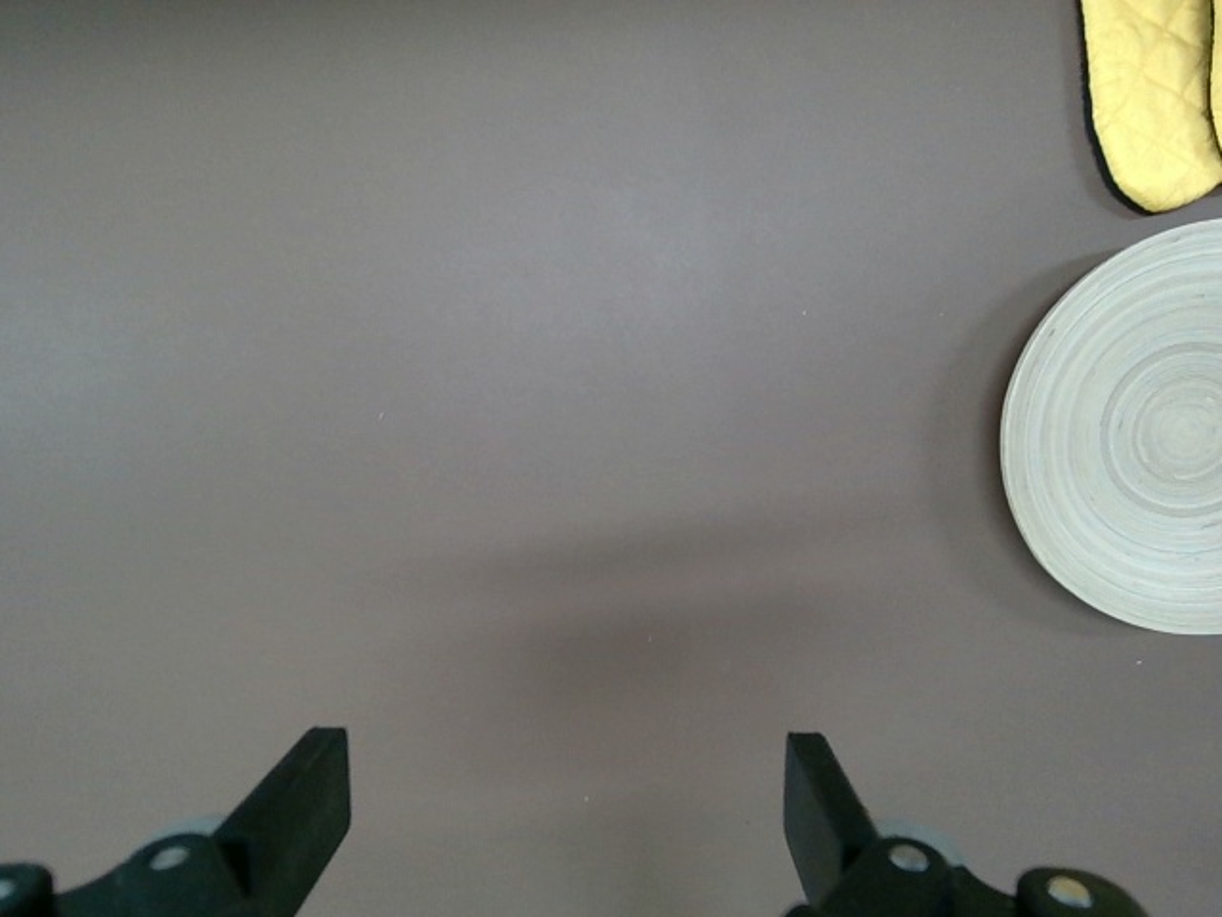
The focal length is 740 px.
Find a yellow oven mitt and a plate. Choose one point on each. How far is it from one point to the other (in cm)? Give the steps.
Yellow oven mitt: pixel (1148, 46), depth ≈ 51.7 cm
Plate: pixel (1114, 400), depth ≈ 54.3 cm
Gap in the image plane ≈ 24.6 cm
Depth gap = 54.3 − 51.7 = 2.6 cm
Total distance = √(gap in the image plane² + depth gap²) = √(24.6² + 2.6²) = 24.7 cm
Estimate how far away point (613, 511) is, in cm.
57.7
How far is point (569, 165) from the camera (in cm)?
54.6
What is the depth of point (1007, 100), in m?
0.528
